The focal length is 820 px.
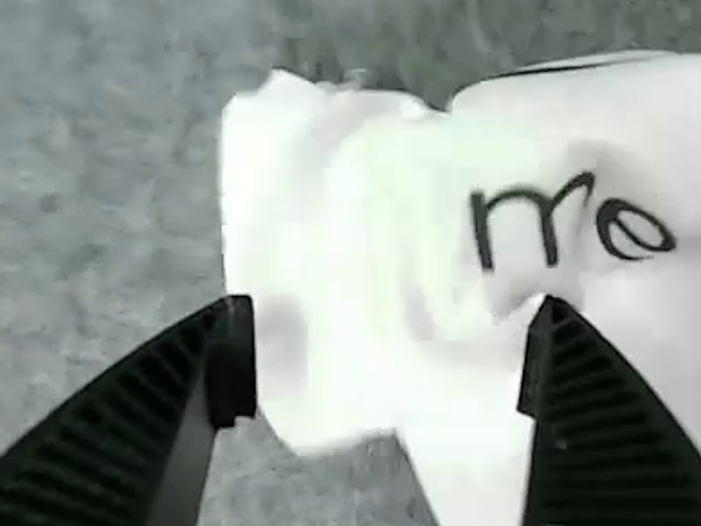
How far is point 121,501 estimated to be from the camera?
0.089 meters

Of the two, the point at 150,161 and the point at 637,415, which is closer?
the point at 637,415

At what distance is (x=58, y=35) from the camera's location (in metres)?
0.152

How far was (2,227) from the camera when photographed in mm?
165

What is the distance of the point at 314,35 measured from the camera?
0.153 metres

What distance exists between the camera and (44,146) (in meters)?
0.160

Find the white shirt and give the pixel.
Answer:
(599, 233)

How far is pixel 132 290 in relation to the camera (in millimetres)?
171

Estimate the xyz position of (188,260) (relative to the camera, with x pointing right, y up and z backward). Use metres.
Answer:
(-0.034, 0.000, -0.169)

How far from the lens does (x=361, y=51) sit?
0.155 meters

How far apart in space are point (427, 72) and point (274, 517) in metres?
0.106

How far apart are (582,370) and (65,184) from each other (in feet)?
0.346

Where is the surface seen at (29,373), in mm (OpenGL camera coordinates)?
(-70, -24, -177)

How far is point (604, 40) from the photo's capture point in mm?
157

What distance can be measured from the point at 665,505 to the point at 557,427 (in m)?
0.015

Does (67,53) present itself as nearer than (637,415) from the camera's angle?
No

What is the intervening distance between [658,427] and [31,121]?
0.406ft

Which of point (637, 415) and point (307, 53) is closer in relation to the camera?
point (637, 415)
